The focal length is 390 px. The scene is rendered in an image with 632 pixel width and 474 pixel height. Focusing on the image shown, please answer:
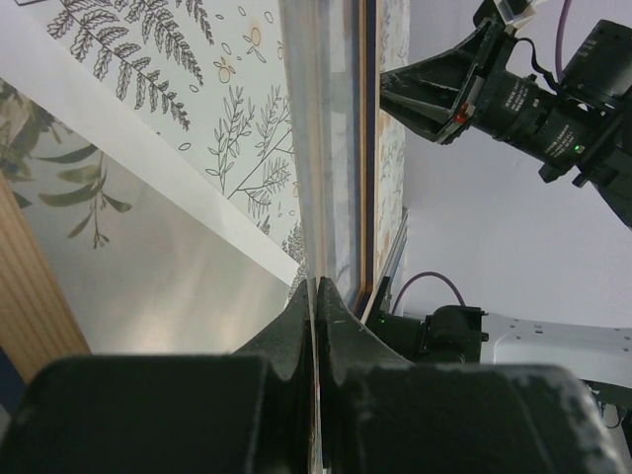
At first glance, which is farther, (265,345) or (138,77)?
(138,77)

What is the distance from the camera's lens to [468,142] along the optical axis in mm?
663

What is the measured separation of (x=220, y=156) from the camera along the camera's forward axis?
17.1cm

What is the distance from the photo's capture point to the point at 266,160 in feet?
0.69

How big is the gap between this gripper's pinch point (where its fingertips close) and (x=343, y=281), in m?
0.24

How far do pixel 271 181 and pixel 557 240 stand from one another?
66.0 cm

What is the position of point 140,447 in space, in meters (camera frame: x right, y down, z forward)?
(-0.014, 0.016, 0.029)

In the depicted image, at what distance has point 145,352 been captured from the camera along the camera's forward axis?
14.3cm

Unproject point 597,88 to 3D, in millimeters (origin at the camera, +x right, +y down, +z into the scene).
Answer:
(234, -127, 325)

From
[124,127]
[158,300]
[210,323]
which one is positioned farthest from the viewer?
[210,323]

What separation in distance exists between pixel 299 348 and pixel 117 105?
9.3cm

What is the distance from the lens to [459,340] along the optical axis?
1.582 ft

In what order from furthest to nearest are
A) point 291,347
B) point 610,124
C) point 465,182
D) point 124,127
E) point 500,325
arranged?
point 465,182, point 500,325, point 610,124, point 124,127, point 291,347

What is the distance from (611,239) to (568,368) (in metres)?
0.33

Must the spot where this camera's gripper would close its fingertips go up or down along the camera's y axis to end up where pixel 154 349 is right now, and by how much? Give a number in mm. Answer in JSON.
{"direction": "down", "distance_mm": 23}

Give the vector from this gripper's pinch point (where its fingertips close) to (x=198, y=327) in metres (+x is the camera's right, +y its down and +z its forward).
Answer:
(-0.053, 0.020, 0.022)

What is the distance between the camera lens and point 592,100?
0.33 m

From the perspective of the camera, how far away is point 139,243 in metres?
0.13

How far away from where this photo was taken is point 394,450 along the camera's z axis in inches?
1.14

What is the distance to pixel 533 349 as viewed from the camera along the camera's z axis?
0.46 m

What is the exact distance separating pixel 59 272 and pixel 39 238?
11 mm

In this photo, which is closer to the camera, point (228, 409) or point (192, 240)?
point (228, 409)

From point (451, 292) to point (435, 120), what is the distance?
548 mm

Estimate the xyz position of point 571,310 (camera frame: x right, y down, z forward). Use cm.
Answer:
(49.3, 14.3, 75.8)

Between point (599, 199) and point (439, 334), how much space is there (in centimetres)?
39.2

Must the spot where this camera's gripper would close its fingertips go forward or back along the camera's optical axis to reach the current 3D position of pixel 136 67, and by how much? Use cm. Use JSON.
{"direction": "back", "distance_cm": 2.7}

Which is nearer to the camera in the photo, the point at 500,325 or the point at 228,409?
the point at 228,409
